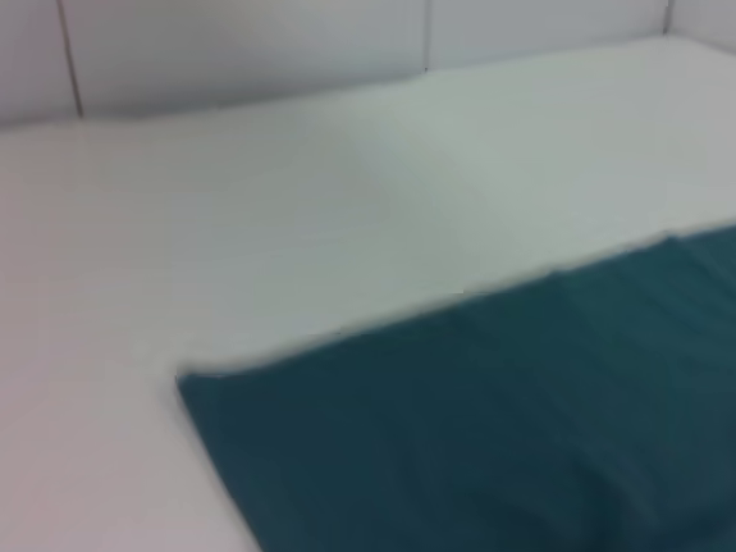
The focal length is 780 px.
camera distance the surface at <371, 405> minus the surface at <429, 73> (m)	-0.461
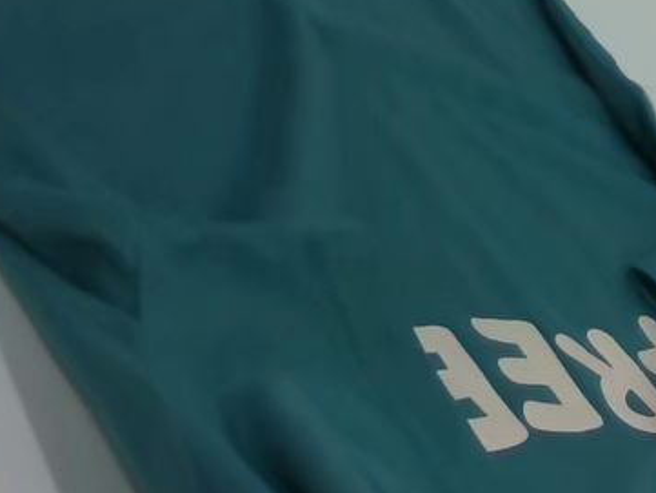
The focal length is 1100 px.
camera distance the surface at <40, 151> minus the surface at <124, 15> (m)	-0.104
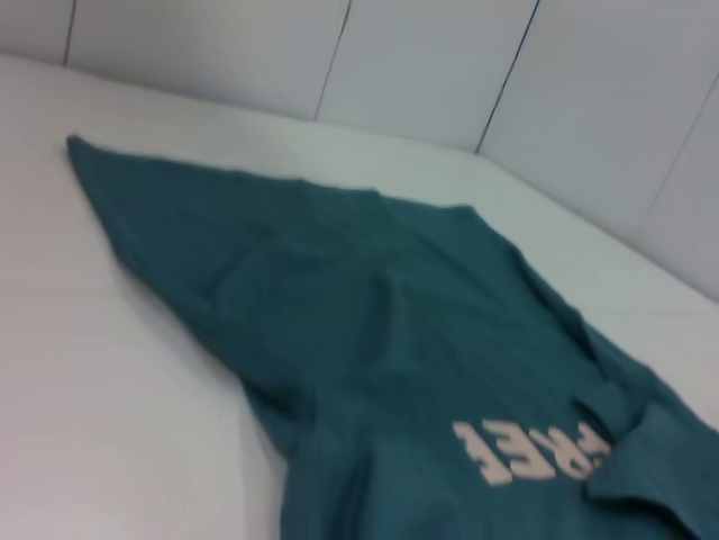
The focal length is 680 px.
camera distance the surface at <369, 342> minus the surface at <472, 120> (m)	-0.816
